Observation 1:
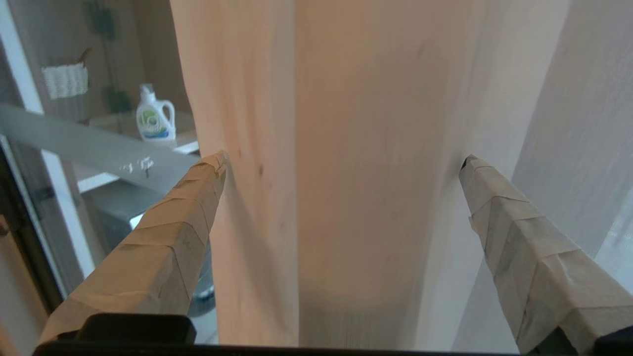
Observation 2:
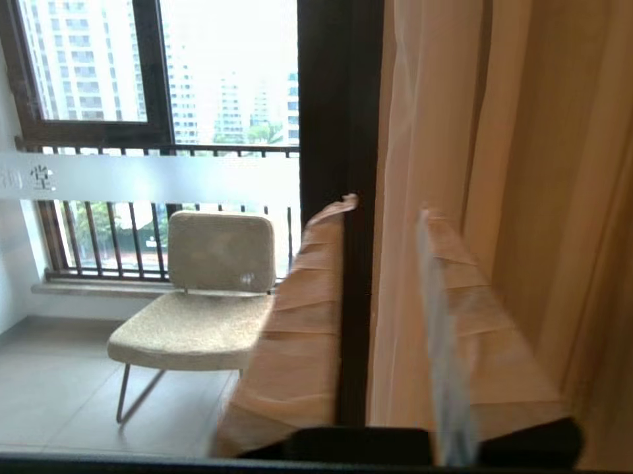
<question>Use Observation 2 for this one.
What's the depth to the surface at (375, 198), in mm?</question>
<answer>approx. 555 mm</answer>
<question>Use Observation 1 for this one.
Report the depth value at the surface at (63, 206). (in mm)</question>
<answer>approx. 774 mm</answer>
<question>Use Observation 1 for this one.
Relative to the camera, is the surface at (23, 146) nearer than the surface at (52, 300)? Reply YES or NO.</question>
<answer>YES</answer>
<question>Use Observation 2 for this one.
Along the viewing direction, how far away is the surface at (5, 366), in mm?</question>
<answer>approx. 2050 mm</answer>
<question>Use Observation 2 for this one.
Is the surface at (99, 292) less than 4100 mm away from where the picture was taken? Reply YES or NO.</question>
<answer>YES</answer>
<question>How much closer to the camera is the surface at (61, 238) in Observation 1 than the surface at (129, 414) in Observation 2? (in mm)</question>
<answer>994 mm</answer>
